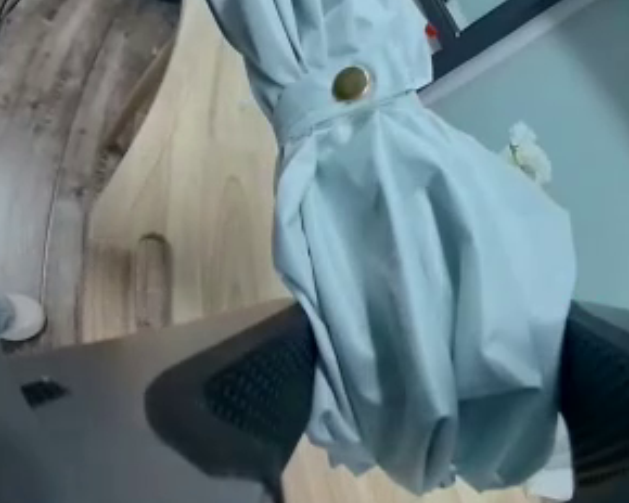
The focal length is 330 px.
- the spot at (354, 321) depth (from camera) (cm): 9.0
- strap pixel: (339, 89)
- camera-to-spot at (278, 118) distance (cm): 10.7
